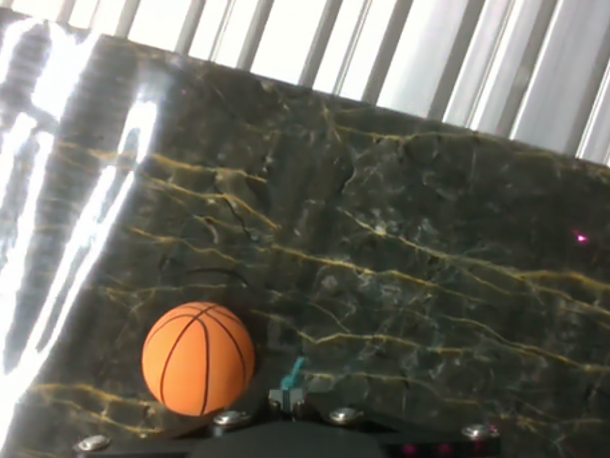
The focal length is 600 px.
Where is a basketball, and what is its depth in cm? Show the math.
Location: (196, 349)
Opposite edges: (146, 378), (249, 337)
Size in pixels = √((249 - 146)² + (378 - 337)²) = 111 px
Actual size ≈ 5.7 cm
Depth = focal length × actual size / size in pixels = 600 × 5.7 / 111 = 30.8 cm
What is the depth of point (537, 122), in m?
0.350
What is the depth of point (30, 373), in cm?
37.3
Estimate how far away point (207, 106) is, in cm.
36.7
